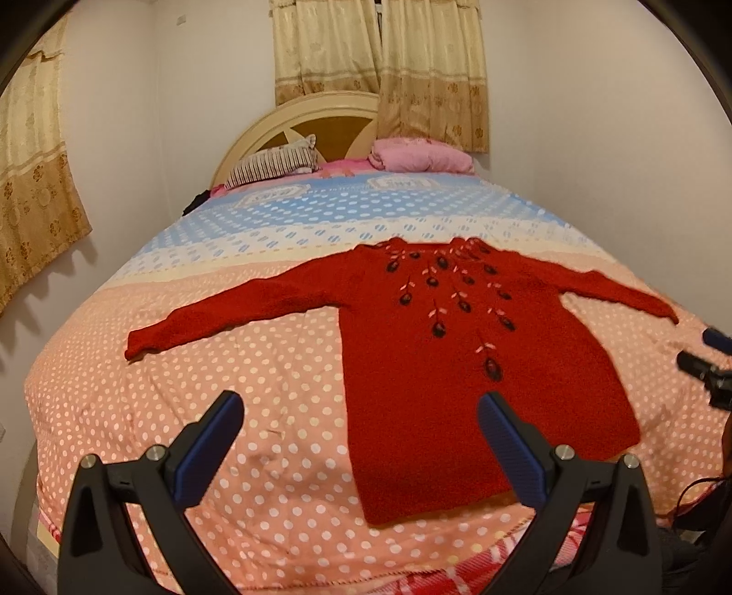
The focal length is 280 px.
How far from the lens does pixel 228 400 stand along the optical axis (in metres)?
0.096

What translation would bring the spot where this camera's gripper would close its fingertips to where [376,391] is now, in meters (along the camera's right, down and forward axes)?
(0.020, 0.047, 0.151)

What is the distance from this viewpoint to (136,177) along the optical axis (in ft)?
4.523

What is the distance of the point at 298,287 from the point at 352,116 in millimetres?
1666

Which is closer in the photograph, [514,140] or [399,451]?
[399,451]

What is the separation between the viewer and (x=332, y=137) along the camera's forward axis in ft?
5.317

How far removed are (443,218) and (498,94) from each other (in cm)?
172.6

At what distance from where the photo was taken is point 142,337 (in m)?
0.363

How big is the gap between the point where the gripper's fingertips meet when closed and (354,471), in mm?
139

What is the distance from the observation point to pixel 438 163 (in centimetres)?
130.9

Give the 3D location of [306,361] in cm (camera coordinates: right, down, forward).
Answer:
(-6.0, 5.8, 32.8)

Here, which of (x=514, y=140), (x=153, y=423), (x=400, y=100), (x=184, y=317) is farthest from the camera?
(x=514, y=140)

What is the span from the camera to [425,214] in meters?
0.750

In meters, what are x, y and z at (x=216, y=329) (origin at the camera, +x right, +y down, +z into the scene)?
(-0.210, 0.025, 0.382)

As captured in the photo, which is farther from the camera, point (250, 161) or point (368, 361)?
point (250, 161)

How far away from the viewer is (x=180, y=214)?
1.883 meters

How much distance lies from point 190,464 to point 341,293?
365 mm

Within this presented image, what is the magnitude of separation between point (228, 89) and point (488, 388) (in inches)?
89.35

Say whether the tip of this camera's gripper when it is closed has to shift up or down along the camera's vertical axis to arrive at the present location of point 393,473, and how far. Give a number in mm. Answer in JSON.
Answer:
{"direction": "down", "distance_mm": 106}

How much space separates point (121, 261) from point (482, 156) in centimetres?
267.2

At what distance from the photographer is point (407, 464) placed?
219mm

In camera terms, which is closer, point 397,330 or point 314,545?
point 314,545

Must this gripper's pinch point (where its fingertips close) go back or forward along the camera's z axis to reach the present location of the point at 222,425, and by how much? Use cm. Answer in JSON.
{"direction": "back", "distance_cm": 4.4}

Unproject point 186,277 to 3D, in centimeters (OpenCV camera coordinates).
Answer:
(-38.8, -8.1, 54.9)

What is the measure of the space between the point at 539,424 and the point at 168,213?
256.4 cm

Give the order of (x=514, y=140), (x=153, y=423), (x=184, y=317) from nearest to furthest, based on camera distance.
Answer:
(x=153, y=423) → (x=184, y=317) → (x=514, y=140)

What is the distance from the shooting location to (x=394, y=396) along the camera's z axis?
0.275 metres
